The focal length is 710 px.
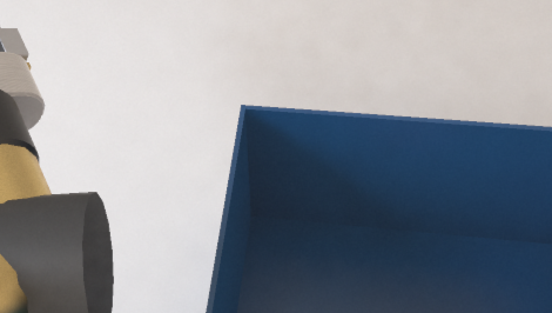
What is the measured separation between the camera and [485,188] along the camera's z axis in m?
0.64

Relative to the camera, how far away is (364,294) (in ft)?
2.19

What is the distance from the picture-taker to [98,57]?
85.0 centimetres

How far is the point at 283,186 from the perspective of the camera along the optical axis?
66.7 centimetres

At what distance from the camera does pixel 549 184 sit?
0.62m

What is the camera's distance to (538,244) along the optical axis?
0.70 m

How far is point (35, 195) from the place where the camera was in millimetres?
420

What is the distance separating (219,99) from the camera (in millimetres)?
810

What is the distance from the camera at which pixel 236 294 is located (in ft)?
2.09
